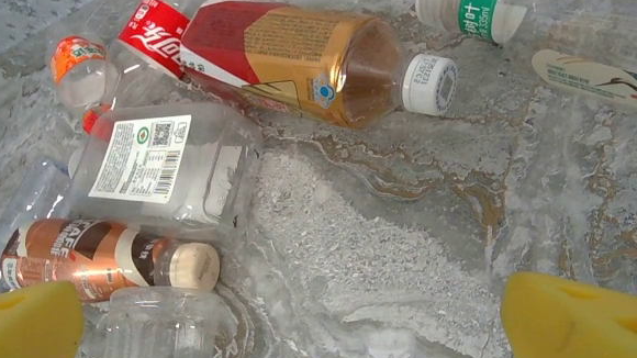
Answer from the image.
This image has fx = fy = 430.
If the two were slid sideways, each keeping its distance from the camera, until they overlapped in the picture, which of the white cap seen at (431, 75) or the red label seen at (155, 30) would be partly hidden? -> the red label
If the image were rotated 180 degrees, which side of the white cap seen at (431, 75) would the red label seen at (155, 30) be on, left or right? -> right
From the camera's view, which side of the gripper, right or left, is opposite the side the white cap seen at (431, 75) is on? -> left
Suppose scene points in front of the lens get negative z values. Which object's z is the minimum of the two, the white cap seen at (431, 75) or the red label seen at (155, 30)? -> the red label
For a person standing where the camera is and facing the same way, which hand, left or right, is nearer to the red label seen at (155, 30)? -> left
